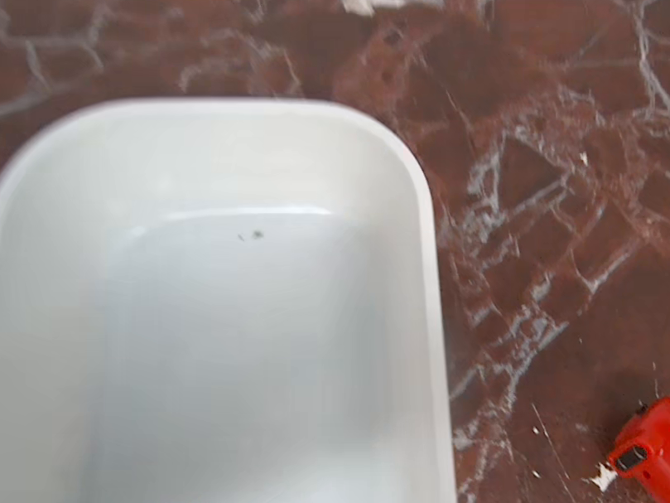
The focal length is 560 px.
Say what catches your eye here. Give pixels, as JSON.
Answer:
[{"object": "white tub", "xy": [206, 106]}]

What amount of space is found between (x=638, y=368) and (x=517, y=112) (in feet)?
0.507

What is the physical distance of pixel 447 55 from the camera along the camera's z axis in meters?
0.340

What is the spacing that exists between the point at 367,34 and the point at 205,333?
0.628ft

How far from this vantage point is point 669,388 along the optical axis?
9.87 inches

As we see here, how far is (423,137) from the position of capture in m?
0.318

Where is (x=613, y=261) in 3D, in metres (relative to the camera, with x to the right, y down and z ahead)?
(0.151, 0.005, 0.280)

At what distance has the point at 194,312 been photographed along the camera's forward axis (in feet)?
0.933

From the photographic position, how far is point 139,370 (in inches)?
10.80

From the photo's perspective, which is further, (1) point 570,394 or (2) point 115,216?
(2) point 115,216

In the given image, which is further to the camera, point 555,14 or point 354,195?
point 555,14

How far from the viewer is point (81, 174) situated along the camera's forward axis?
10.41 inches

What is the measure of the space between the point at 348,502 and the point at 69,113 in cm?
24.1

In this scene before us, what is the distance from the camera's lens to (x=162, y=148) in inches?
10.72

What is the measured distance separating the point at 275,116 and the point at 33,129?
0.146 metres

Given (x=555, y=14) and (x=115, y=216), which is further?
(x=555, y=14)

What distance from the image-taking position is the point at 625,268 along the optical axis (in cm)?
27.8

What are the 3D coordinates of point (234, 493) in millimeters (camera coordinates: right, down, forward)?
(-42, 99, 249)
